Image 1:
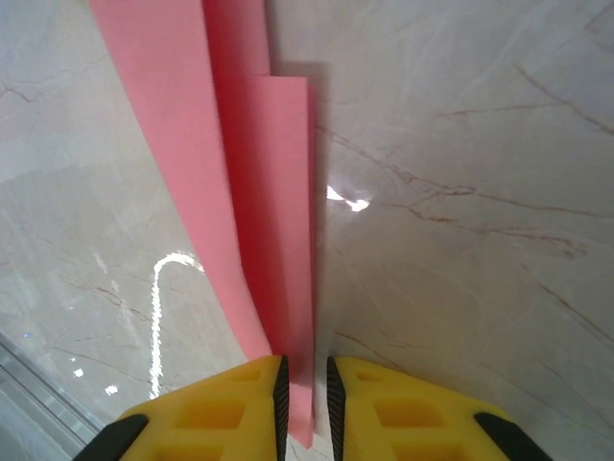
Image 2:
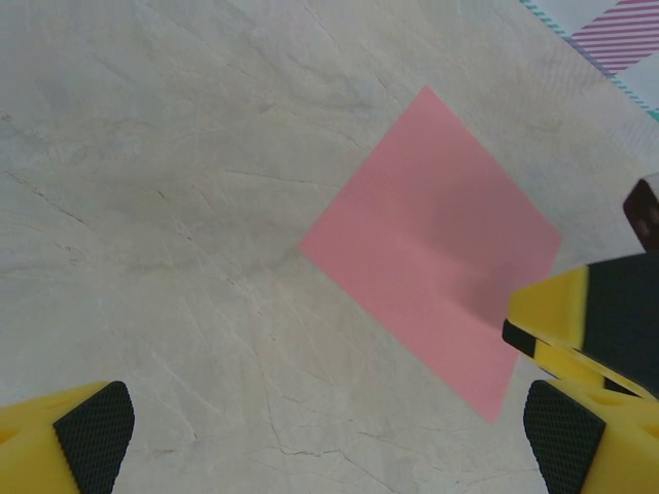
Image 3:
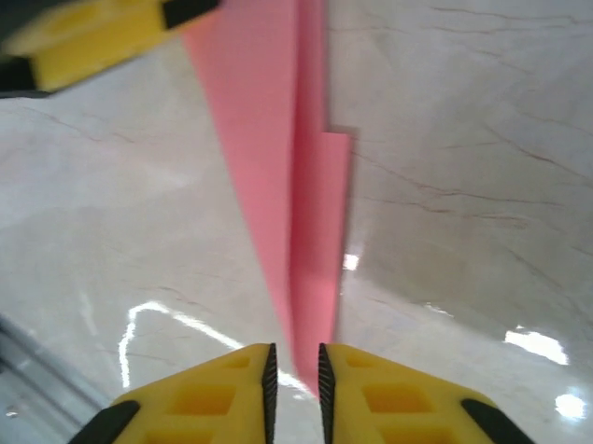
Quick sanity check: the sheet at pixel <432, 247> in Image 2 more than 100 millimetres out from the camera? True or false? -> True.
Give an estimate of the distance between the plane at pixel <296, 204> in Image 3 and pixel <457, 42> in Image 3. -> About 65 millimetres, straight-line.
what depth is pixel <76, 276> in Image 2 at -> The depth is 191 millimetres.
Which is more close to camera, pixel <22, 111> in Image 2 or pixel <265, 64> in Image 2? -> I'd say pixel <22, 111> in Image 2.
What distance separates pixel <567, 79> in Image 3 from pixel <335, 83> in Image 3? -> Around 57 millimetres, point to point.
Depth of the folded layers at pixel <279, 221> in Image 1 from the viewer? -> 81 millimetres.
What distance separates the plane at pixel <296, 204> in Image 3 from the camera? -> Around 125 millimetres.
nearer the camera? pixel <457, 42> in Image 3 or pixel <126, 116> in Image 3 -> Pixel <457, 42> in Image 3, I think.
